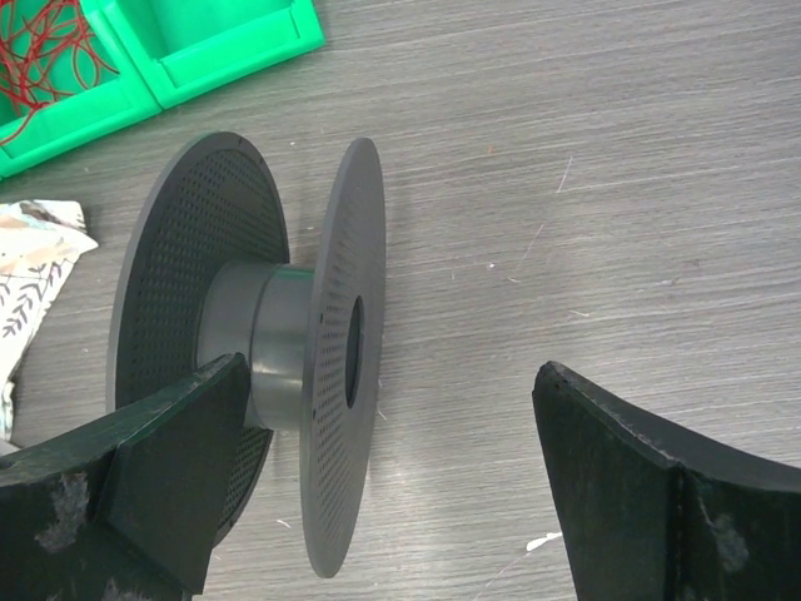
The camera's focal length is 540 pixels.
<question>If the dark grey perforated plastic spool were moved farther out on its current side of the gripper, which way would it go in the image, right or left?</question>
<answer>Left</answer>
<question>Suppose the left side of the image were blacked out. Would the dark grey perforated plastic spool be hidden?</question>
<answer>Yes</answer>
